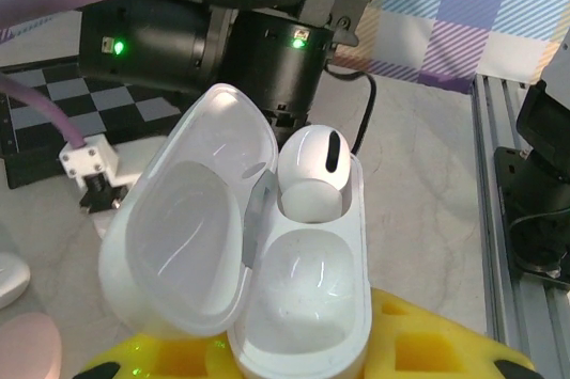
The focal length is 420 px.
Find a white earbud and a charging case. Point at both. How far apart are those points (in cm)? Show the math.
White earbud: at (313, 167), depth: about 8.2 cm
Charging case: at (204, 258), depth: about 6.2 cm
Difference across the image: about 2.1 cm
Depth difference = 8.2 - 6.2 = 2.0 cm
Straight-line distance = sqrt(difference across the image^2 + depth difference^2) = sqrt(2.1^2 + 2.0^2) = 2.9 cm
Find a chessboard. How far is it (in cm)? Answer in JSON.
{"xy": [128, 113], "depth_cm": 45.7}
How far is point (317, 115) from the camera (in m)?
0.56
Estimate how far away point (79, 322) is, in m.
0.32
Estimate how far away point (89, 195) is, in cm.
23.3
